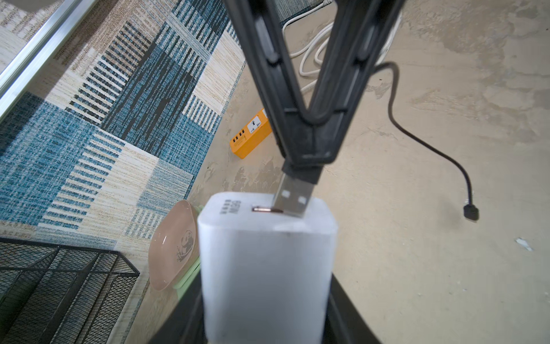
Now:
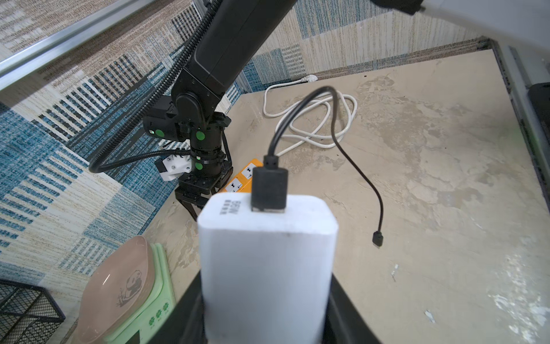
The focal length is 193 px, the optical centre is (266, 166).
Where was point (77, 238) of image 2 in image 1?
[133, 210]
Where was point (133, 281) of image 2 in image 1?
[186, 239]
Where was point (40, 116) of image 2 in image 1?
[71, 103]
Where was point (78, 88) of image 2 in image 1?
[95, 67]
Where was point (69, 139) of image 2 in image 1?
[101, 121]
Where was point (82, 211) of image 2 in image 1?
[131, 186]
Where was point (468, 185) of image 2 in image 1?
out of view
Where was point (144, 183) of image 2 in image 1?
[178, 153]
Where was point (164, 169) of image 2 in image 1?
moved
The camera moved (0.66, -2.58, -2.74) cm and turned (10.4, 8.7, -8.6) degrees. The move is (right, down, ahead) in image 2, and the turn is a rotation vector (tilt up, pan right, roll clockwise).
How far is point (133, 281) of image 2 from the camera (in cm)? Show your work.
Same point in image 1: (186, 239)
Lens distortion: small, but non-square pixels can throw off triangulation
Depth: about 37.4 cm
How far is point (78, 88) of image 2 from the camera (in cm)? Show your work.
Same point in image 1: (95, 67)
Lens distortion: small, but non-square pixels can throw off triangulation
Depth: about 43.2 cm
